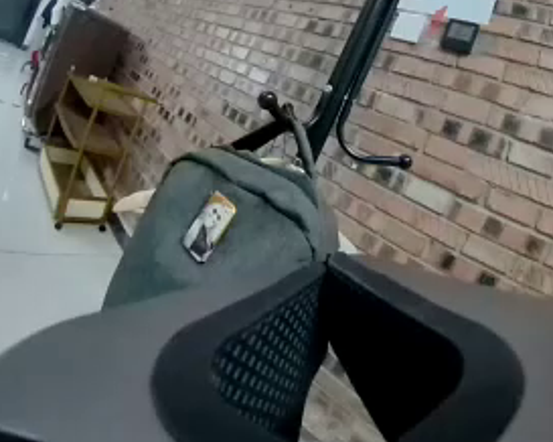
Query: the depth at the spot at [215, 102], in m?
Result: 1.158 metres
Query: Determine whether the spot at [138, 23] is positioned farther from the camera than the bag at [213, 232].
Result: Yep
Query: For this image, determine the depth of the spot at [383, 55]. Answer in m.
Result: 0.718 metres
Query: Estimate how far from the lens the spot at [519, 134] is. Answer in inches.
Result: 21.0 inches
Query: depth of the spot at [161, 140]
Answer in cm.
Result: 139.6 centimetres
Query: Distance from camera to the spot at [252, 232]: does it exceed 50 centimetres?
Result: Nope
